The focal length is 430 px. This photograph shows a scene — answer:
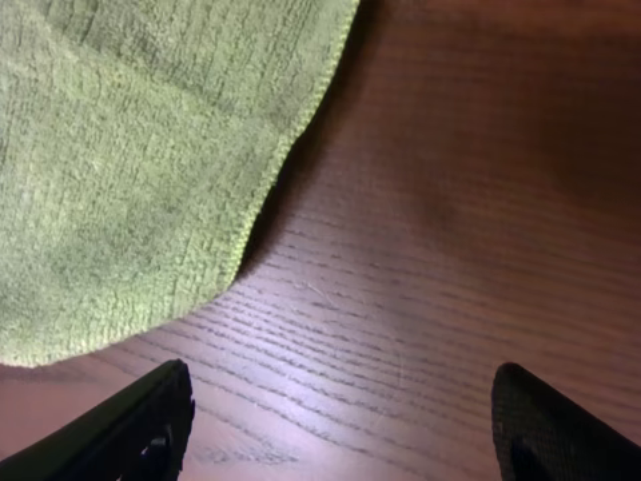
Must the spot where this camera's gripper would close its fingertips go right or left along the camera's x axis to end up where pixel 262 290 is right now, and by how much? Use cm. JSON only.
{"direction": "left", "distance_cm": 2.7}

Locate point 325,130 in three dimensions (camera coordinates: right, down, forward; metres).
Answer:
(0.002, -0.041, 0.162)

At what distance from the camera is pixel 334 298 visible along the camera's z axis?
17.1cm

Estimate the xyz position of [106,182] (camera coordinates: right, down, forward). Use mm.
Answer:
(-92, -25, 190)

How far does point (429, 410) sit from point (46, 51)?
0.220 metres

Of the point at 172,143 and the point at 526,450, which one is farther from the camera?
the point at 172,143

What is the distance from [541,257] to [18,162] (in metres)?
0.228

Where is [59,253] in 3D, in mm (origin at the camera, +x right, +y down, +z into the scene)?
(-122, 6, 206)

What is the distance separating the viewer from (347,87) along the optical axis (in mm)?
157

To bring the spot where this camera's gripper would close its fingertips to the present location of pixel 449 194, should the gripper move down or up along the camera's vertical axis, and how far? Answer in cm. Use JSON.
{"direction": "up", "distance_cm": 5.1}

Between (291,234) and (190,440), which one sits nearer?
(291,234)

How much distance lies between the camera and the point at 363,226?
0.163 metres

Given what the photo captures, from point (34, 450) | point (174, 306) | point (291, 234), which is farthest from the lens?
point (174, 306)

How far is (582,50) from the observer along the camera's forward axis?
133 millimetres

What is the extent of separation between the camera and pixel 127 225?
19.1cm

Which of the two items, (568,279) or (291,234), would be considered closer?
(568,279)

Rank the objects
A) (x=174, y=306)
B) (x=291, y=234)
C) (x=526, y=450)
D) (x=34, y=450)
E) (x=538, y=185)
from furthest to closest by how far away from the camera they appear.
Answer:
(x=174, y=306), (x=291, y=234), (x=538, y=185), (x=526, y=450), (x=34, y=450)

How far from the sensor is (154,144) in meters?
0.182

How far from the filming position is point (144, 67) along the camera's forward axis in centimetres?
17.7

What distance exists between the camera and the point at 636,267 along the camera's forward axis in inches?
5.47

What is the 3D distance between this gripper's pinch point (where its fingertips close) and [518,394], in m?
0.038

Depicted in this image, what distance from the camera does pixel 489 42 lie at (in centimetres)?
14.1

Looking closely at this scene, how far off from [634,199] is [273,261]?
0.130 metres

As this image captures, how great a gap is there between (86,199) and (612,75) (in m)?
0.208

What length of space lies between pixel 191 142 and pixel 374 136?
0.244ft

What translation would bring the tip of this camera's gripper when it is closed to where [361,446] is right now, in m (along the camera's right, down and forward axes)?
(0.013, 0.051, 0.084)

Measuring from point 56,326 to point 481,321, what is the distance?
196 millimetres
